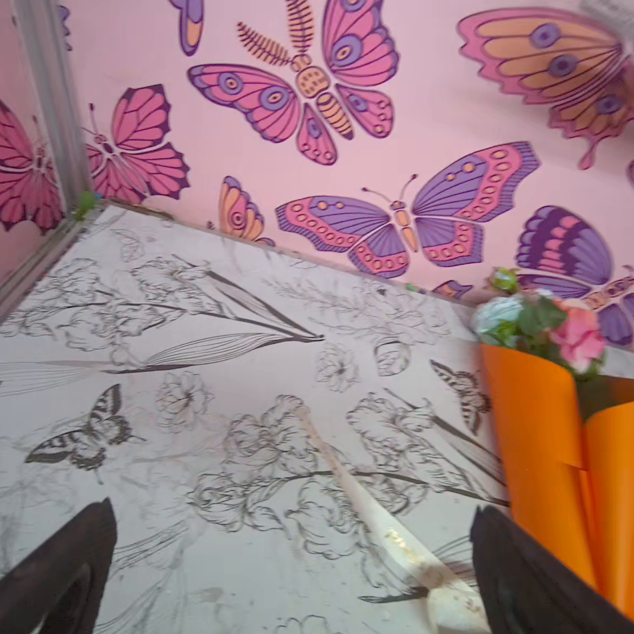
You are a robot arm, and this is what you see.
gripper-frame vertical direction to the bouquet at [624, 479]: down
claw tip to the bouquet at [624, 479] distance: 33.6 centimetres
